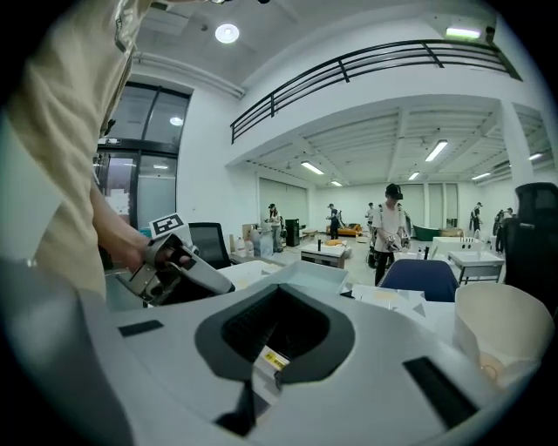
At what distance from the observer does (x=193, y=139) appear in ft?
8.26

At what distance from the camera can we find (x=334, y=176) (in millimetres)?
4841

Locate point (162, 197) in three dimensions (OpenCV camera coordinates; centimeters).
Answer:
(-259.0, -51.7, 235.7)

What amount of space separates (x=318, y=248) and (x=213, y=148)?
3.34 metres

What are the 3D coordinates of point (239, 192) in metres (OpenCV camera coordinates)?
(-1.100, -0.794, 3.550)

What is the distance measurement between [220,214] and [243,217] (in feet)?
2.31

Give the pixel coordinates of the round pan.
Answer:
[505, 329]

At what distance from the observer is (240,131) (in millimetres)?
2966

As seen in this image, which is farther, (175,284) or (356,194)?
(356,194)

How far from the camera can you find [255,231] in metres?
3.64

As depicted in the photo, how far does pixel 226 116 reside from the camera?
3027 mm

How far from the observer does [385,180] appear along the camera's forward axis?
4.36 m

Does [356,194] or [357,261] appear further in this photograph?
[356,194]

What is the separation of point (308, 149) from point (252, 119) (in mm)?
1480

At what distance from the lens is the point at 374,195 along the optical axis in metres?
4.70

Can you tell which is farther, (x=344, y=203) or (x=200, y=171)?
(x=344, y=203)

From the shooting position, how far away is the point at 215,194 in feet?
10.07

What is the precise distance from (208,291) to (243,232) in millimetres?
3658
